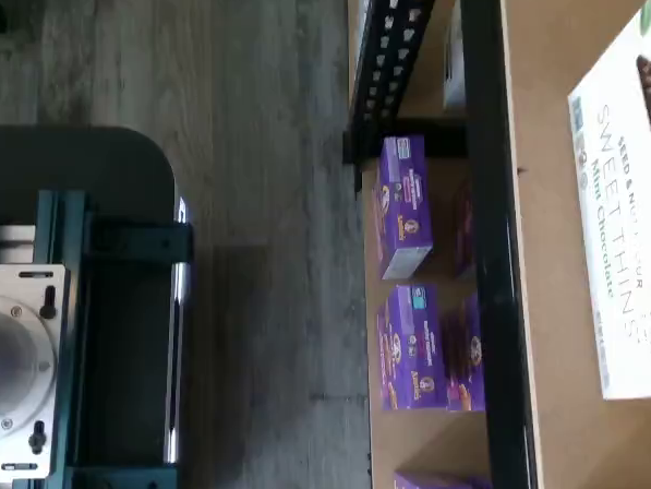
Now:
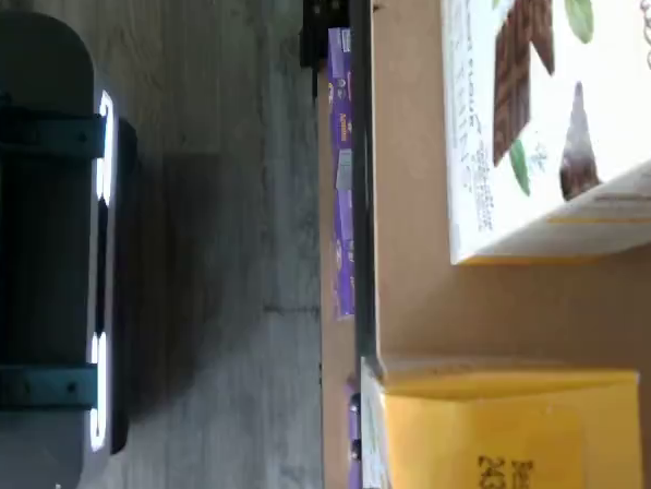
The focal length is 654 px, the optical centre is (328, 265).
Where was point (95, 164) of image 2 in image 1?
[176, 268]
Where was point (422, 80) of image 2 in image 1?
[564, 233]
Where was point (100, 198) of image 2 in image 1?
[176, 298]
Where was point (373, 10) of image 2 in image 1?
[516, 172]
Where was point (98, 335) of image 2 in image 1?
[171, 432]
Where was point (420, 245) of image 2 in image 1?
[573, 381]
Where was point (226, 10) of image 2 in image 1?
[272, 112]
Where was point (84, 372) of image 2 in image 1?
[163, 472]
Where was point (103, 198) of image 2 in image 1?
[177, 298]
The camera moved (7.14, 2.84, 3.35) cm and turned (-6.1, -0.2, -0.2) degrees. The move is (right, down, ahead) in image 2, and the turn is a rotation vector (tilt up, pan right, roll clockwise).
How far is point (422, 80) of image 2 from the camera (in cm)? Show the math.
Match in image 1: (564, 233)
Lens distortion: small
Corrected for the turn = (564, 233) rotated by (6.1, 0.2, 0.2) degrees = (569, 163)
Disparity in x = 569 - 422 = 147 px
Pixels from centre = 569 - 328 = 241 px
Depth = (focal length × move right - pixels from centre × move ahead) / disparity = (654 × 7.14 - 241 × 3.35) / 147 = (4669.56 - 807.35) / 147 = 3862.21 / 147 = 26.3 cm
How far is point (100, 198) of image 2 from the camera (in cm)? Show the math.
Match in image 1: (176, 298)
Lens distortion: small
Corrected for the turn = (176, 298) rotated by (6.1, 0.2, 0.2) degrees = (178, 228)
Disparity in x = 178 - 100 = 78 px
Pixels from centre = 178 - 328 = -150 px
Depth = (focal length × move right - pixels from centre × move ahead) / disparity = (654 × 7.14 - (-150) × 3.35) / 78 = (4669.56 - (-502.5)) / 78 = 5172.06 / 78 = 66.3 cm
